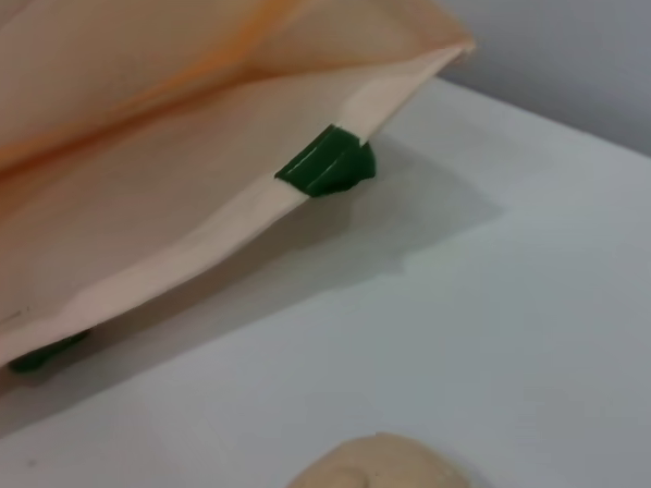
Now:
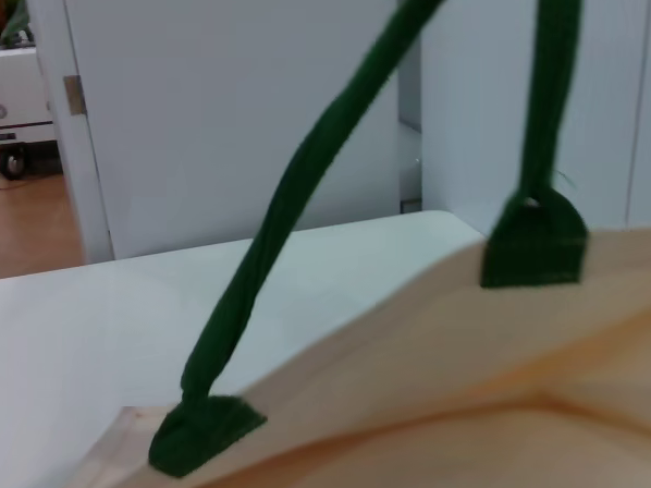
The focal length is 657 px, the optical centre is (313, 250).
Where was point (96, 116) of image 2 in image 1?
out of view
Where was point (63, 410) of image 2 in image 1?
out of view
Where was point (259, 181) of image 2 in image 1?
out of view
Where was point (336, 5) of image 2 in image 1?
out of view
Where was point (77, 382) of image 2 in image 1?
out of view
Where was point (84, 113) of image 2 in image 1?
out of view
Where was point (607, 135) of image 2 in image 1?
out of view
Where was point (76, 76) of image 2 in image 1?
out of view
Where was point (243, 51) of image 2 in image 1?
out of view
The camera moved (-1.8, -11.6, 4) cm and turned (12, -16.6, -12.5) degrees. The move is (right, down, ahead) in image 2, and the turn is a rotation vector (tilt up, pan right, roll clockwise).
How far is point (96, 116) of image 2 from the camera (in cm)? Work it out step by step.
Match in image 1: out of view, so can't triangulate
Depth ≈ 76.7 cm
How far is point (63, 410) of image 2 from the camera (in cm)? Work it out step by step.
Match in image 1: out of view, so can't triangulate
Depth ≈ 51.6 cm
